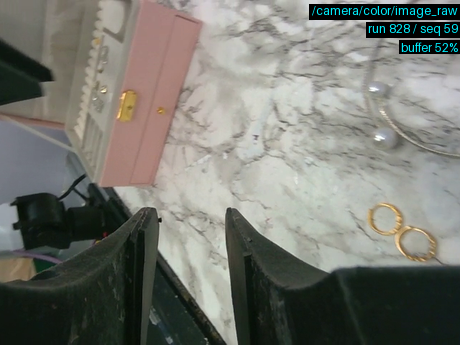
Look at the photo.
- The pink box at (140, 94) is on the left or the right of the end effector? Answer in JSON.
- {"estimate": "left"}
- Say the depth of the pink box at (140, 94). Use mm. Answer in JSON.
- {"estimate_mm": 366}
